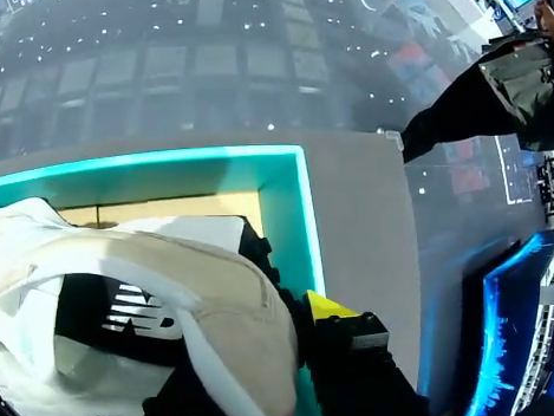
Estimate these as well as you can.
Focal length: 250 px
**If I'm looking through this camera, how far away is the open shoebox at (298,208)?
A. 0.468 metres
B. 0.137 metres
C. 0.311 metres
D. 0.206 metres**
D

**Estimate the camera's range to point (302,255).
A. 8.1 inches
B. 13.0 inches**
A

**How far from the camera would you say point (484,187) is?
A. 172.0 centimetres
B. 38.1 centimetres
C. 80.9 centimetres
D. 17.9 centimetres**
A

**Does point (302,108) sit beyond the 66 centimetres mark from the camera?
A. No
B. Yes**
B

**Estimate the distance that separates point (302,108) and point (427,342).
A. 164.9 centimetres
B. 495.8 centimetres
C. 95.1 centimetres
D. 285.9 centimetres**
A

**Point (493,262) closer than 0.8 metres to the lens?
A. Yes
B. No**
B

